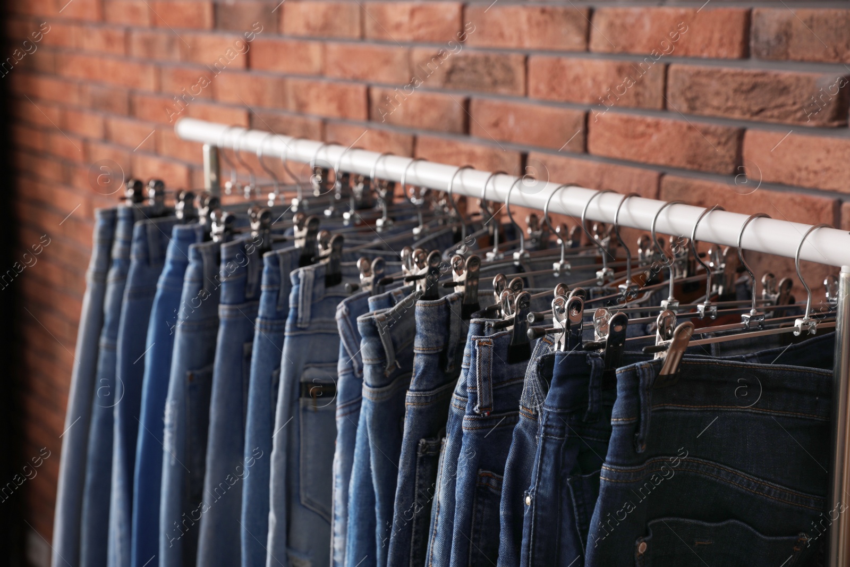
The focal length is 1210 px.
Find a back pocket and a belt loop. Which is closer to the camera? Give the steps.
Back pocket: pixel (317, 440), depth ≈ 114.6 cm
Belt loop: pixel (644, 404), depth ≈ 85.7 cm
Comparison: 85.7 < 114.6
Answer: belt loop
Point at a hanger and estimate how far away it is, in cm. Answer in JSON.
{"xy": [688, 327], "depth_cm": 87.0}
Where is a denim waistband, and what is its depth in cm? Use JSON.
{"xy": [722, 391], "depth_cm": 89.8}
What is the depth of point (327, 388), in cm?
113.8
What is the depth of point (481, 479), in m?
0.94
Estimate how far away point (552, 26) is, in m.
1.37
